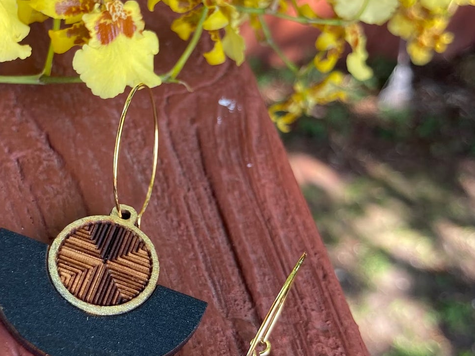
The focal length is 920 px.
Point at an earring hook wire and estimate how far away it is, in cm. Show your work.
Location: (120, 145)
Opposite edges: (136, 223), (140, 83)
Size in pixels = √((140 - 136)² + (223 - 83)²) = 140 px
Physical size ≈ 2.6 cm
Distance = focal length · physical size / size in pixels = 920 · 2.6 / 140 = 17.1 cm
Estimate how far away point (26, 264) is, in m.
0.157
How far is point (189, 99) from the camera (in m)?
0.192
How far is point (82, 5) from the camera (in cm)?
16.9
